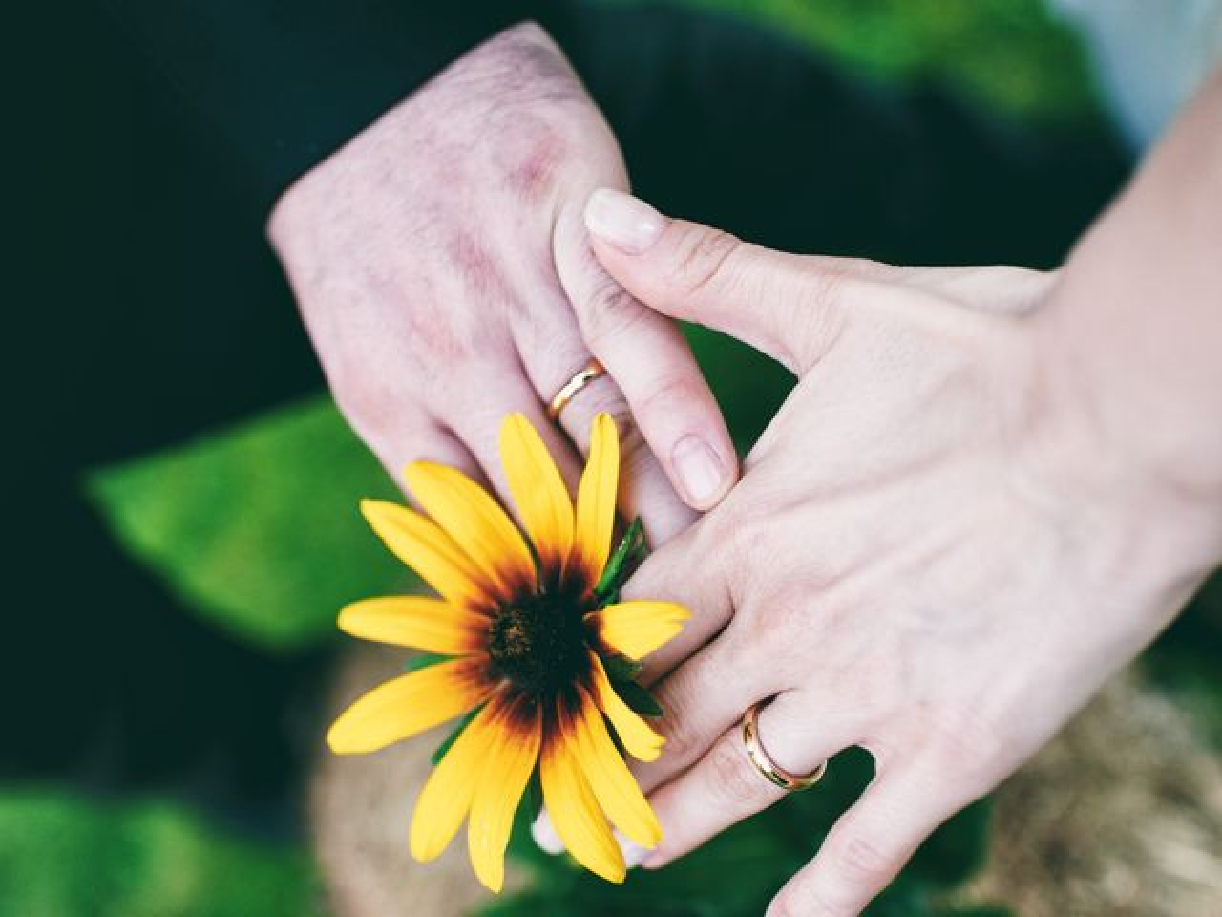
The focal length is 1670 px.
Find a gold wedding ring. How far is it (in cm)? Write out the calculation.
Position in the image: (768, 763)
Edges: (743, 715), (802, 789)
Span in pixels = sqrt((802 - 743)^2 + (789 - 715)^2) = 95 px
Physical span: about 1.9 cm
Depth = focal length * physical span / span in pixels = 1670 * 1.9 / 95 = 33.4 cm
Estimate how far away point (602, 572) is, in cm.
32.0
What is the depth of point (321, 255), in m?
0.384
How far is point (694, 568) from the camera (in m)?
0.330
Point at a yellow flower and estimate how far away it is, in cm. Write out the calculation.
Position in the image: (514, 656)
Edges: (499, 889), (506, 419)
Span in pixels = sqrt((506 - 499)^2 + (889 - 419)^2) = 470 px
Physical span: about 9.0 cm
Depth = focal length * physical span / span in pixels = 1670 * 9.0 / 470 = 32.0 cm
